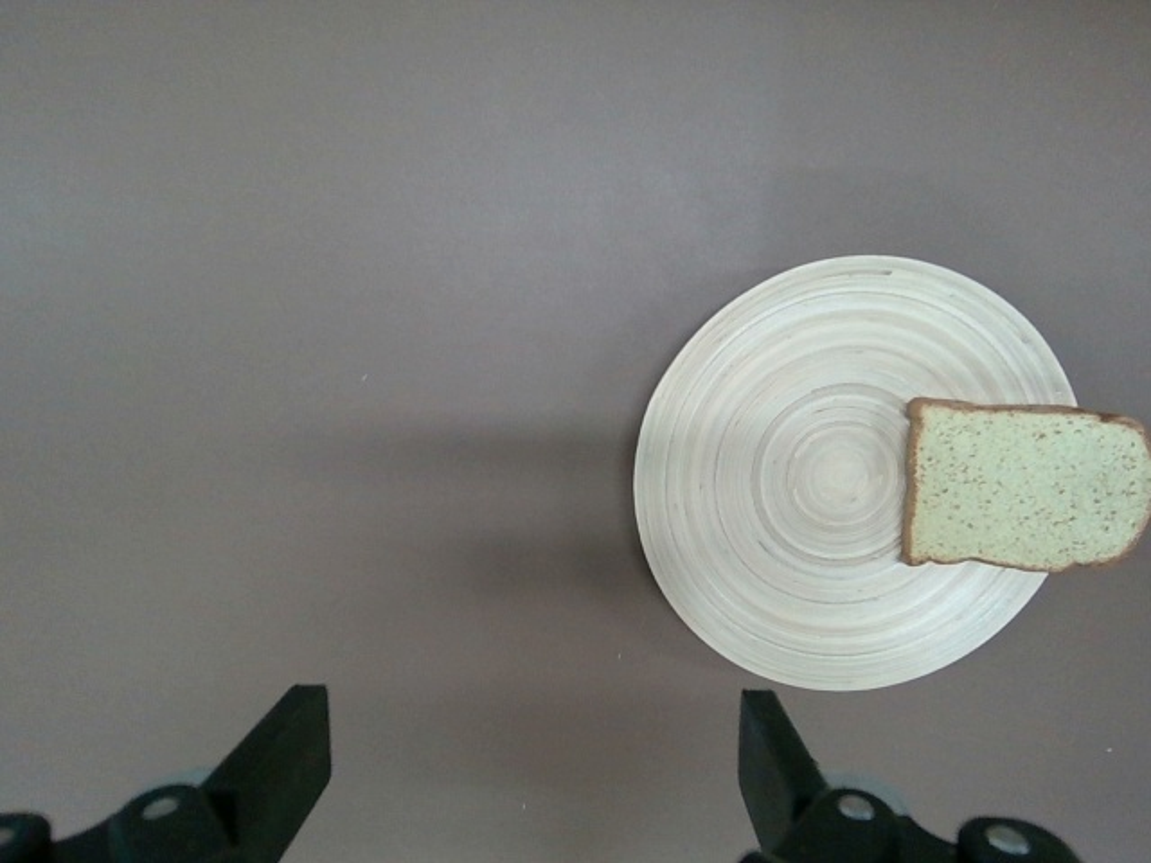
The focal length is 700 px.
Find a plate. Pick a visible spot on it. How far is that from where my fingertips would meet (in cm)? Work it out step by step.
Where the fingertips would meet: at (537, 702), depth ≈ 16.4 cm
Plate: at (794, 484), depth ≈ 49.6 cm
Ahead = object depth - fingertip depth = 49.6 - 16.4 = 33.2 cm
Right of the fingertips ≈ 16.2 cm
Down from the fingertips ≈ -3.0 cm
Distance = √(ahead² + right² + down²) = √(33.2² + 16.2² + (-3.0)²) = 37.1 cm
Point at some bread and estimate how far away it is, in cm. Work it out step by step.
Pixel: (1026, 484)
Opposite edges: (1022, 569), (1031, 406)
Span in pixels = √((1031 - 1022)² + (569 - 406)²) = 163 px
Real span ≈ 11.0 cm
Distance = focal length · real span / span in pixels = 700 · 11.0 / 163 = 47.2 cm
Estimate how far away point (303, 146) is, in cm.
46.8
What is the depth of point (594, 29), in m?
0.451
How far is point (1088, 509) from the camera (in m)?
0.442
